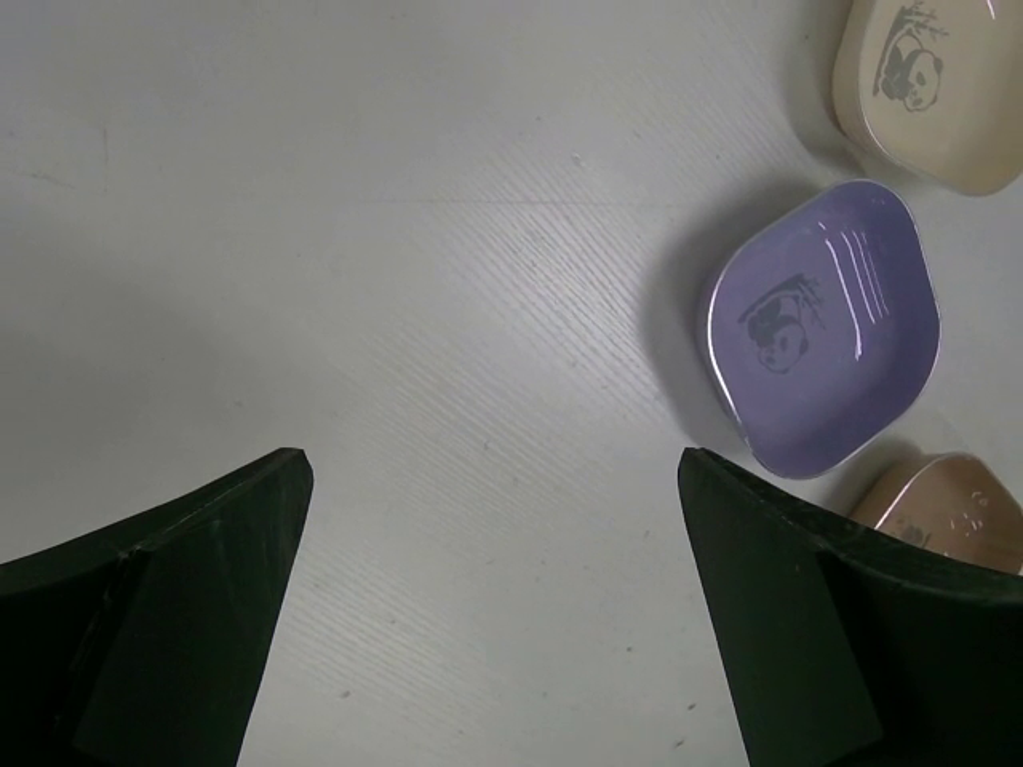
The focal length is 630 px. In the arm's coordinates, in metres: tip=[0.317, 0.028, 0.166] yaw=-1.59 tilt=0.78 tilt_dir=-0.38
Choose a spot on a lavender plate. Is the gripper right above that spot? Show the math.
Lavender plate: at (823, 328)
Going straight down, the gripper lands at: (397, 375)
Gap right in the image ≈ 0.251 m
Gap up in the image ≈ 0.015 m
Image right, in the arm's axes = (cos(yaw), sin(yaw)) = (cos(-1.59), sin(-1.59)) = (-0.019, -1.000)
Image up, in the arm's axes = (-sin(yaw), cos(yaw)) = (1.000, -0.019)
Move = gap right × image right + gap up × image up = 0.251 × (-0.019, -1.000) + 0.015 × (1.000, -0.019) = (0.010, -0.251) m
Goal = tip + move = (0.317, 0.028) + (0.010, -0.251) = (0.327, -0.223) m
Distance to move = √(0.010² + (-0.251)²) = 0.251 m
Lined up (within 0.02 m)? 0.251 ≥ 0.02, so no
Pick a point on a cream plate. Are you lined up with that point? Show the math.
Cream plate: at (935, 82)
Going straight down, the gripper lands at: (397, 375)
Gap right in the image ≈ 0.316 m
Gap up in the image ≈ 0.155 m
Image right, in the arm's axes = (cos(yaw), sin(yaw)) = (cos(-1.59), sin(-1.59)) = (-0.019, -1.000)
Image up, in the arm's axes = (-sin(yaw), cos(yaw)) = (1.000, -0.019)
Move = gap right × image right + gap up × image up = 0.316 × (-0.019, -1.000) + 0.155 × (1.000, -0.019) = (0.149, -0.319) m
Goal = tip + move = (0.317, 0.028) + (0.149, -0.319) = (0.466, -0.291) m
Distance to move = √(0.149² + (-0.319)²) = 0.352 m
Lined up (within 0.02 m)? 0.352 ≥ 0.02, so no
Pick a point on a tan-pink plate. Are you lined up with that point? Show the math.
Tan-pink plate: at (951, 512)
Going straight down, the gripper lands at: (397, 375)
Gap right in the image ≈ 0.379 m
Gap up in the image ≈ -0.117 m
Image right, in the arm's axes = (cos(yaw), sin(yaw)) = (cos(-1.59), sin(-1.59)) = (-0.019, -1.000)
Image up, in the arm's axes = (-sin(yaw), cos(yaw)) = (1.000, -0.019)
Move = gap right × image right + gap up × image up = 0.379 × (-0.019, -1.000) + (-0.117) × (1.000, -0.019) = (-0.124, -0.377) m
Goal = tip + move = (0.317, 0.028) + (-0.124, -0.377) = (0.193, -0.349) m
Distance to move = √((-0.124)² + (-0.377)²) = 0.397 m
Lined up (within 0.02 m)? 0.397 ≥ 0.02, so no
